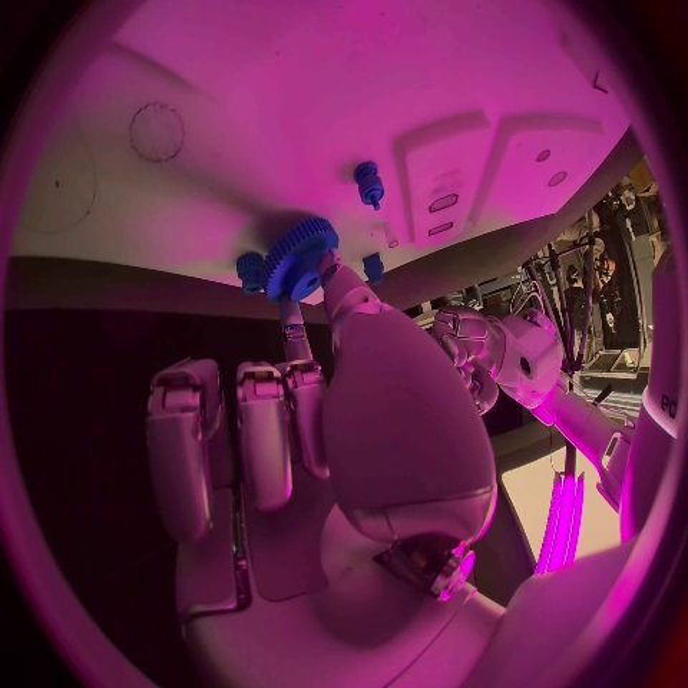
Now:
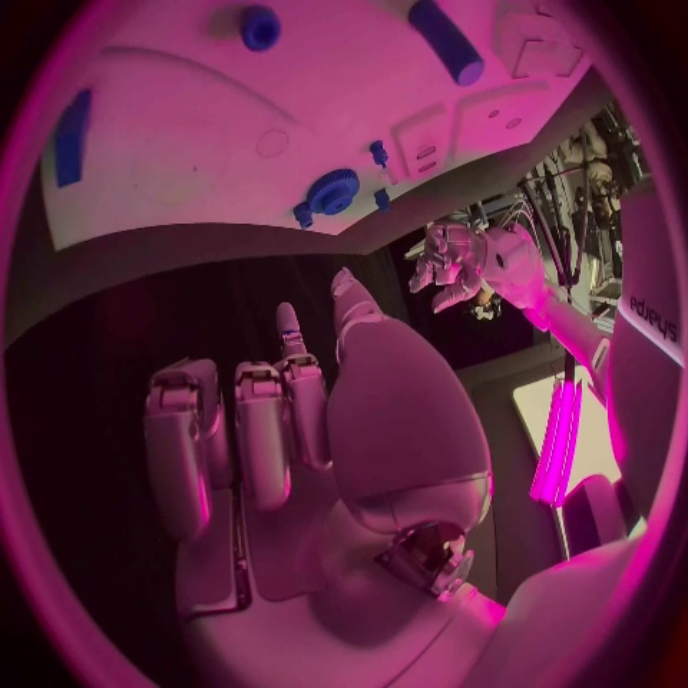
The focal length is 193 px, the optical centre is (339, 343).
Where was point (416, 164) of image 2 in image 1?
[426, 220]
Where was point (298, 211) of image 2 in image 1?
[242, 265]
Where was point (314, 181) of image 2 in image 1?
[263, 225]
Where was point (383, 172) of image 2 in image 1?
[376, 225]
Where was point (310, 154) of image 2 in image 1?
[238, 163]
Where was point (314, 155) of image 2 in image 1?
[248, 168]
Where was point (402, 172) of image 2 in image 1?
[404, 230]
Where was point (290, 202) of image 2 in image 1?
[227, 251]
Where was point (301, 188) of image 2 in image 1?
[241, 230]
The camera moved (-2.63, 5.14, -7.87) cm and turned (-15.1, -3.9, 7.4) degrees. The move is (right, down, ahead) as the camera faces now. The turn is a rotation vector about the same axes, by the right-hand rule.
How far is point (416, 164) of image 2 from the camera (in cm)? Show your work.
In image 1: (426, 220)
Lens distortion: too large to triangulate
Depth ≈ 18.3 cm
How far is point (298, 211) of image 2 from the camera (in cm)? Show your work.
In image 1: (242, 265)
Lens distortion: too large to triangulate
Depth ≈ 19.9 cm
